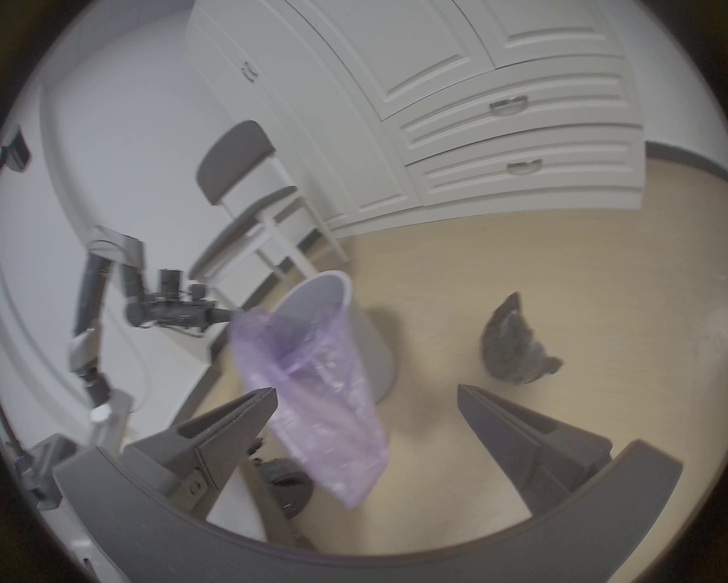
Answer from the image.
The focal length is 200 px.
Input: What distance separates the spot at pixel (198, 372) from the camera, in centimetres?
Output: About 80.6 cm.
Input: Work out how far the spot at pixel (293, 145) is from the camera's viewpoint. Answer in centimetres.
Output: About 80.2 cm.
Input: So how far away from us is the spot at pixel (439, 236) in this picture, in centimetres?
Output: About 69.5 cm.
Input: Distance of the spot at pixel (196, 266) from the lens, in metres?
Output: About 0.470 m.
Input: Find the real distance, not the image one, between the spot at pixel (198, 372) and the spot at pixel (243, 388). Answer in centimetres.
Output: About 40.9 cm.
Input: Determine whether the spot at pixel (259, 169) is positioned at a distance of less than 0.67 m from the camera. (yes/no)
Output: No.
